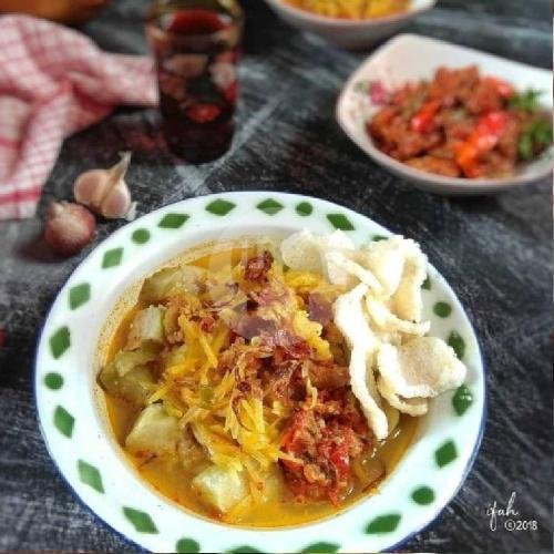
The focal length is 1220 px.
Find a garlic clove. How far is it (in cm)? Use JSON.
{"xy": [108, 191], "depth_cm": 54.3}
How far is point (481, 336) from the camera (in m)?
0.522
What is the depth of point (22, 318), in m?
0.516
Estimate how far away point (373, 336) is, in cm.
50.1
